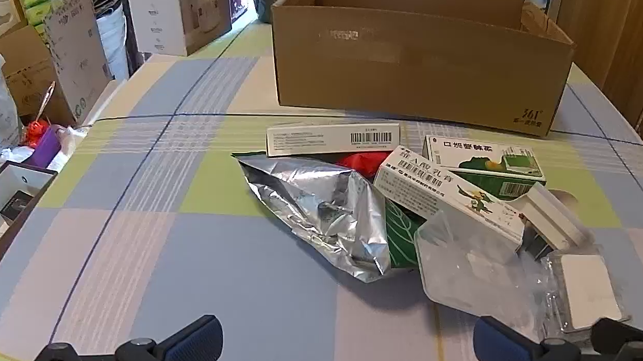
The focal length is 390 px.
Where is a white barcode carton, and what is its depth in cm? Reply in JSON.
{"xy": [329, 138], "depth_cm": 33.6}
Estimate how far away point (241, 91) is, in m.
0.478
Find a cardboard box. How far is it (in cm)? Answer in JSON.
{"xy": [357, 40], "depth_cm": 37.4}
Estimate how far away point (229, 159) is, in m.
0.378
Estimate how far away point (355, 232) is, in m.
0.265
